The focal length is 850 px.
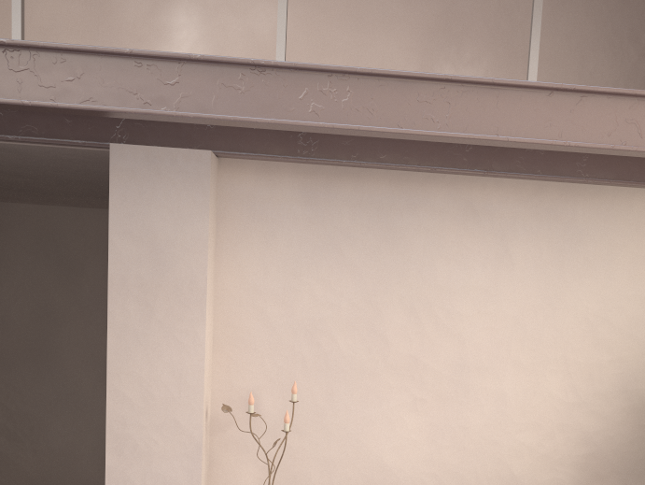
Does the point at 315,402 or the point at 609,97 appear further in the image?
the point at 315,402

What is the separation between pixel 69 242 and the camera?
245 inches

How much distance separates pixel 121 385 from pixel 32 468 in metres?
3.04

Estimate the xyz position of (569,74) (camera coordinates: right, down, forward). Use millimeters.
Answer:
(1574, -1046, 5608)

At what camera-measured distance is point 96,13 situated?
5731mm

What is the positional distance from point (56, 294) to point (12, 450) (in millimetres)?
1166

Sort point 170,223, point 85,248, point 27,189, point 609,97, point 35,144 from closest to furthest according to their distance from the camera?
point 609,97 → point 170,223 → point 35,144 → point 27,189 → point 85,248

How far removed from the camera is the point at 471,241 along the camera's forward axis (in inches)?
147

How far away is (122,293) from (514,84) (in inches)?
68.4

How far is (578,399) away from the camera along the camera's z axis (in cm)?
366

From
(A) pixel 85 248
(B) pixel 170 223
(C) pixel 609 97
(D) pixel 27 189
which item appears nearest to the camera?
(C) pixel 609 97

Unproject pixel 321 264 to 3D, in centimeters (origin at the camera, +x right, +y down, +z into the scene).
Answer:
(0, 10, 374)

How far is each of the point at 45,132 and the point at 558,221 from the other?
2192 mm

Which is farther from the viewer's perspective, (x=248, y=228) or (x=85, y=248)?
(x=85, y=248)

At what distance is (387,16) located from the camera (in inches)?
223

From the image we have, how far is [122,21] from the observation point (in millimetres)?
5725

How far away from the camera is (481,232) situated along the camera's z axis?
3.73m

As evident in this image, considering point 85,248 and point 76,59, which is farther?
point 85,248

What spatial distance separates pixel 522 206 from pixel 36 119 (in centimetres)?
206

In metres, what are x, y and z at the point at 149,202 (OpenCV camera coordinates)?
(-0.69, -0.15, 3.60)

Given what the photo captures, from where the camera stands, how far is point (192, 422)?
352cm

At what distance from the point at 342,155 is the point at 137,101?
38.2 inches

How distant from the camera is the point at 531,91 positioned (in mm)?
3059
